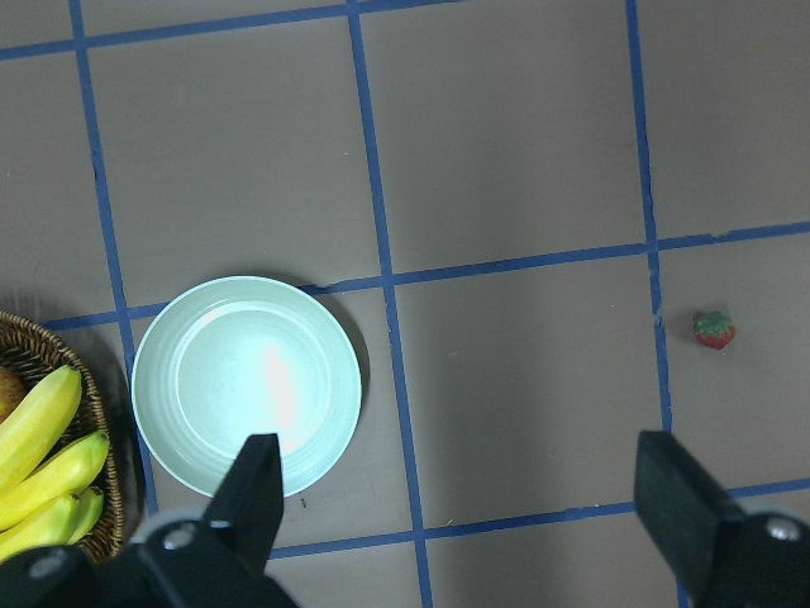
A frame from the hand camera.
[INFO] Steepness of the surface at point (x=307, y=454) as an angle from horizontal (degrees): 23
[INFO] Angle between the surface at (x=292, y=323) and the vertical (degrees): 74
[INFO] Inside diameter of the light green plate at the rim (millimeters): 181
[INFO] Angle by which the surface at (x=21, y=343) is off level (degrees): 34
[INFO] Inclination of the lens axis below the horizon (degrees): 85
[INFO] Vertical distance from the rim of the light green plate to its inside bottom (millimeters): 18
